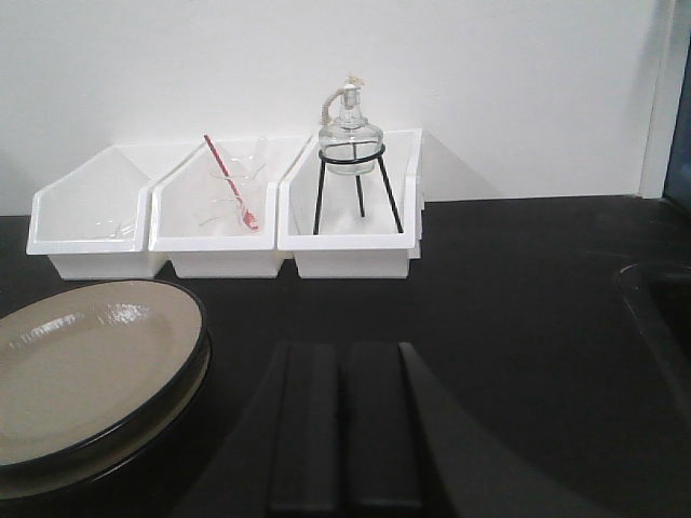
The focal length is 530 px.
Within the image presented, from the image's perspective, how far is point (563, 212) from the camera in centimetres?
71.9

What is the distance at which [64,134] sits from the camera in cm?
84.2

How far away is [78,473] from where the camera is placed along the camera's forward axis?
0.36 m

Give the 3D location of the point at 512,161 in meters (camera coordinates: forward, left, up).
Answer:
(0.750, -0.233, 0.113)

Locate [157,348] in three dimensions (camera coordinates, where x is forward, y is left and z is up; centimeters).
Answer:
(46.2, 16.1, -9.1)

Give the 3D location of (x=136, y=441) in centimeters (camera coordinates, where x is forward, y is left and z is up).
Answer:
(38.0, 14.6, -14.1)

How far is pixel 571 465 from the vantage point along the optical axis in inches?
15.09

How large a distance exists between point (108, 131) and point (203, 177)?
0.22 meters

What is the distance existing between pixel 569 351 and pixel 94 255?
54.2 cm

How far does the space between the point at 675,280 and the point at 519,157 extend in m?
0.26

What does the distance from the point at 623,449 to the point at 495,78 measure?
47.7 cm

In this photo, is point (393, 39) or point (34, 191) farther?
point (34, 191)

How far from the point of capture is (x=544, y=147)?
2.405 feet

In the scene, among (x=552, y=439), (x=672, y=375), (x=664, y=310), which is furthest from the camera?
(x=664, y=310)

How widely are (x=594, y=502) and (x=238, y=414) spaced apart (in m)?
0.28

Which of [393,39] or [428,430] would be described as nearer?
[428,430]

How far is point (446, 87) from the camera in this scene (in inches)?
28.15

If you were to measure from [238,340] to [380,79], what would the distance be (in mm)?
397

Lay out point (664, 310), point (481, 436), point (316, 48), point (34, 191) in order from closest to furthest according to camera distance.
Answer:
point (481, 436), point (664, 310), point (316, 48), point (34, 191)

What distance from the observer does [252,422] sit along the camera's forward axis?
8.8 centimetres

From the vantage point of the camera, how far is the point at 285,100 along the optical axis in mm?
760

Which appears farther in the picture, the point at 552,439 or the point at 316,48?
the point at 316,48

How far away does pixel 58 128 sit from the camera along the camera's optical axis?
33.03 inches
